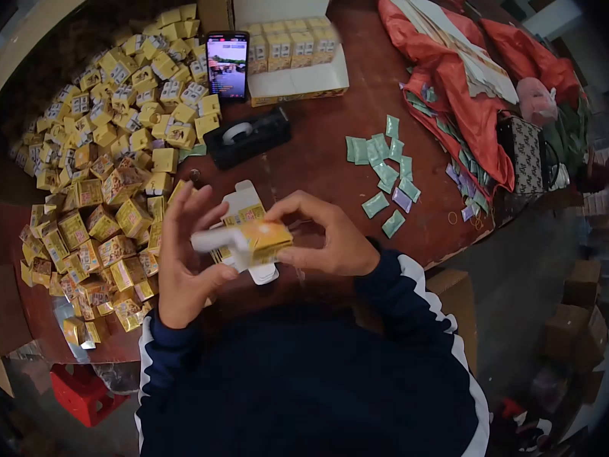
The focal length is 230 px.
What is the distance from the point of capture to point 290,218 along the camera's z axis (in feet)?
1.023

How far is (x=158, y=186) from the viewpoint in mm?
349

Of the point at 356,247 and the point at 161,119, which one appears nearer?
the point at 356,247

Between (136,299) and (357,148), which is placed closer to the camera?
(136,299)

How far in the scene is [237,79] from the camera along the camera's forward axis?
35.6 cm

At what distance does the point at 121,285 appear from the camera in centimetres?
27.6

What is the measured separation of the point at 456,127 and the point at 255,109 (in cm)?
50.1

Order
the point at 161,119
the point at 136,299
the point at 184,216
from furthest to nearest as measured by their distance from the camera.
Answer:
the point at 161,119 > the point at 136,299 > the point at 184,216

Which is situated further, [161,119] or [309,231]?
[161,119]

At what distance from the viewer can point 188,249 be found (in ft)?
0.823

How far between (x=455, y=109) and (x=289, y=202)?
1.611 feet

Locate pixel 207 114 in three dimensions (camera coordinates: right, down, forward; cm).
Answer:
(-17.6, -21.0, 36.6)

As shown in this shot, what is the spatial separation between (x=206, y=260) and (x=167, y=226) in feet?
0.596

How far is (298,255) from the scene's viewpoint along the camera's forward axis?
25.0cm

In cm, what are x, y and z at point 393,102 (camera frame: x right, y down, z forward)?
(21.5, -29.9, 47.4)

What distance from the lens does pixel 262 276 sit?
0.384 meters

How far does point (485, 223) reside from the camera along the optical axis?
511mm

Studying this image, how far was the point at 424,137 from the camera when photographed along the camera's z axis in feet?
1.584

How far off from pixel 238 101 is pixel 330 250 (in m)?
0.365

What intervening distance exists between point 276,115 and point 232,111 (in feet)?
0.368

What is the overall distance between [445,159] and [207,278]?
573 millimetres

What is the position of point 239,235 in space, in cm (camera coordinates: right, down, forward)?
(-6.7, 0.7, 23.7)

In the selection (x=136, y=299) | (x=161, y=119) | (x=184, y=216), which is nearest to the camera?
(x=184, y=216)
